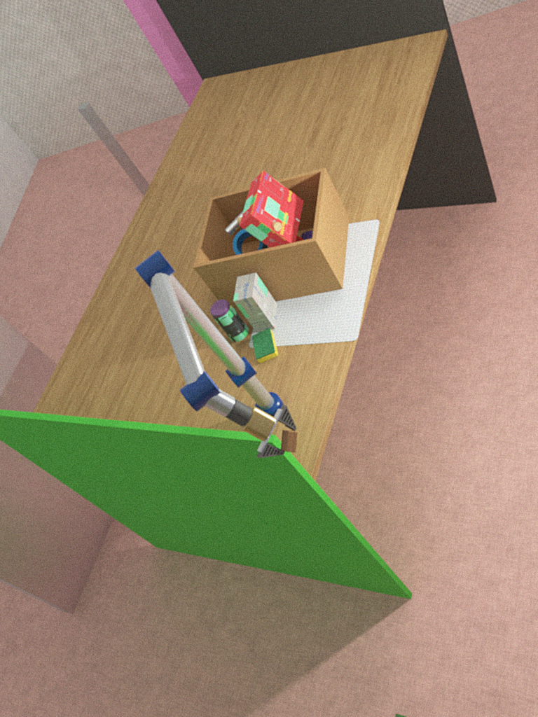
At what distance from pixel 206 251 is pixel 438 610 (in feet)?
4.679

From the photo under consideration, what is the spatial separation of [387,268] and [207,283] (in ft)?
4.621

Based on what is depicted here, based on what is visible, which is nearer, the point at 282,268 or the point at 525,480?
the point at 282,268

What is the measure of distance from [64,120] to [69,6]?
90.2cm

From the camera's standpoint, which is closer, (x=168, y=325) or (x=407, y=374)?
(x=168, y=325)

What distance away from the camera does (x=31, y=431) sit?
7.308ft

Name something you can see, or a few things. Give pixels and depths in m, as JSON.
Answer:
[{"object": "sponge", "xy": [264, 345], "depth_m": 2.196}, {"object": "box", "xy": [256, 302], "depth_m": 2.155}]

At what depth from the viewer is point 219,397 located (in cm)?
150.4

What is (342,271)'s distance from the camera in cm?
224.3

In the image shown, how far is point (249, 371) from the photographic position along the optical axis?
75.44 inches

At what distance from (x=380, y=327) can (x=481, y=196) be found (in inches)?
31.03

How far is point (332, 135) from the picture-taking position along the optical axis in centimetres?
267.7

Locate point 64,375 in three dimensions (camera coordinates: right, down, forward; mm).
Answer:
(-710, 60, 2559)

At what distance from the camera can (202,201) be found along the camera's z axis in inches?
109.81

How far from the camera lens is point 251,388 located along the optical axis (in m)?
1.967

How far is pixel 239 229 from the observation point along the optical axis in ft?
8.144

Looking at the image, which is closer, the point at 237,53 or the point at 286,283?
the point at 286,283

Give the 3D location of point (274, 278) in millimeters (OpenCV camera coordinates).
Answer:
(18, -242, 2223)
